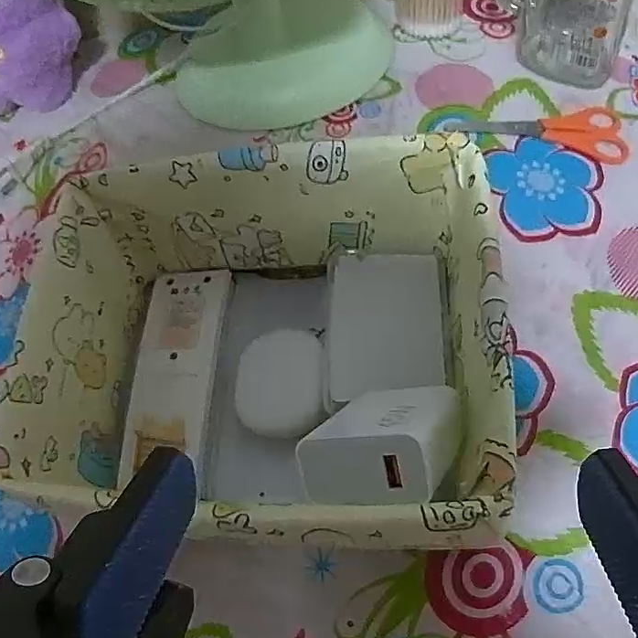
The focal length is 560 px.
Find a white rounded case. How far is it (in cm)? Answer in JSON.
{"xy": [282, 380], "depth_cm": 26.7}
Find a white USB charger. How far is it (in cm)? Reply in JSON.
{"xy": [381, 444], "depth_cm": 18.2}
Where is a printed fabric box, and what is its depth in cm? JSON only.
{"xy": [463, 517], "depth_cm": 16.2}
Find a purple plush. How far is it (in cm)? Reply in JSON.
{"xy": [11, 37], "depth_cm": 35.7}
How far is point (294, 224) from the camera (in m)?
0.27
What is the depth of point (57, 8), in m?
0.37
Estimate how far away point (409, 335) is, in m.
0.26
